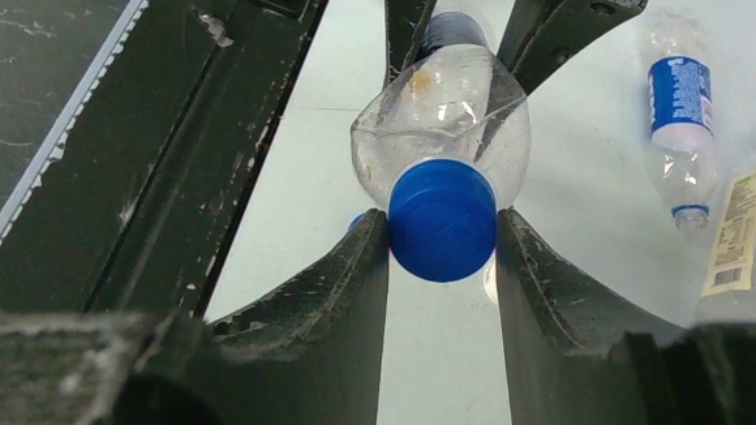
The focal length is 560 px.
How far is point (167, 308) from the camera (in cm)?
35.4
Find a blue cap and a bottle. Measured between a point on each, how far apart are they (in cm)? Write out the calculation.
Blue cap: at (441, 200), depth ≈ 14.3 cm
Bottle: at (441, 133), depth ≈ 18.1 cm
Difference in the image plane ≈ 1.8 cm
Depth difference = 18.1 − 14.3 = 3.8 cm
Distance = √(difference in the image plane² + depth difference²) = √(1.8² + 3.8²) = 4.2 cm
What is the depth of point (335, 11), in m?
0.489
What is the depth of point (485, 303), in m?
0.435
